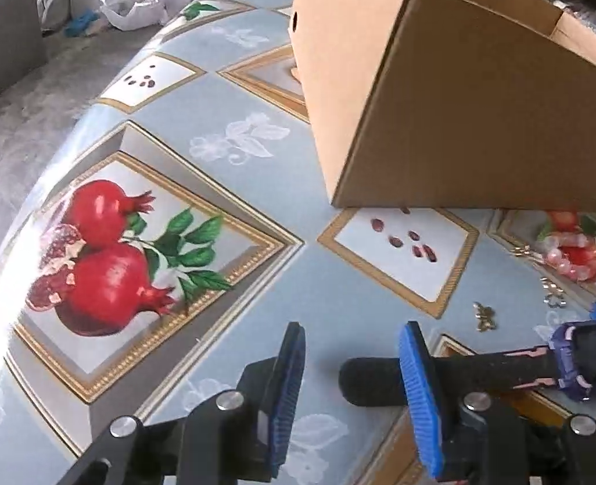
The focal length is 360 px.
> Which has the larger distance to the camera, the spot at x=379, y=44 or the spot at x=516, y=145?
spot at x=516, y=145
> Would you say the spot at x=406, y=209 lies more than 7 centimeters from where the camera is? Return a boolean.
true
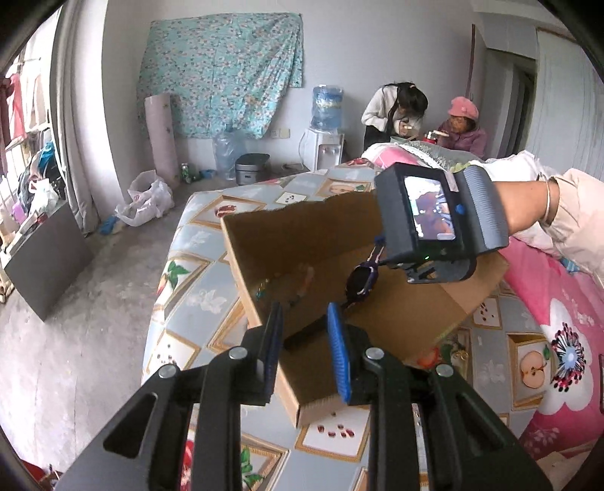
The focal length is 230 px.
> Which has the larger distance to the camera, the spot at x=157, y=360 or the spot at x=354, y=382?
spot at x=157, y=360
> Would you say the spot at x=411, y=116 lies more than 71 centimeters from where the camera is? Return a boolean.
true
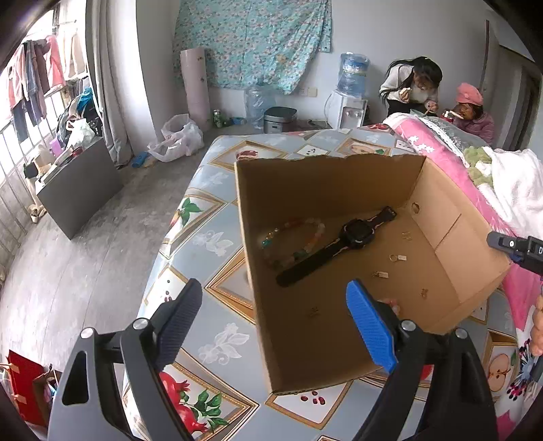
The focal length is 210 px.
> Which has the larger distance to the camera, the spot at x=206, y=135 or the spot at x=235, y=302?
spot at x=206, y=135
> Would you say the spot at x=373, y=260 lies more than 20 centimeters from where the camera is? Return a boolean.
true
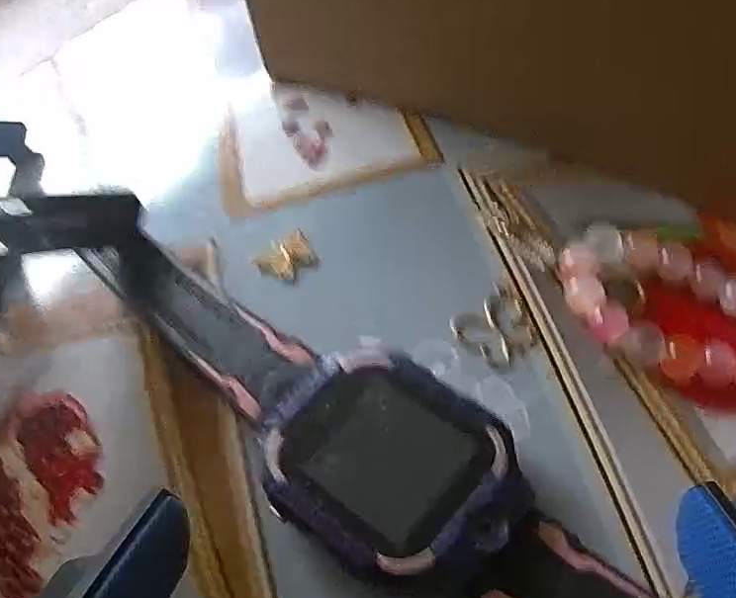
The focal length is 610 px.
> Which has the larger distance to the camera, the spot at x=315, y=340 or the spot at x=49, y=99?
spot at x=49, y=99
> Would you say the spot at x=260, y=484 lies more than 11 centimeters from where the camera is? Return a boolean.
true
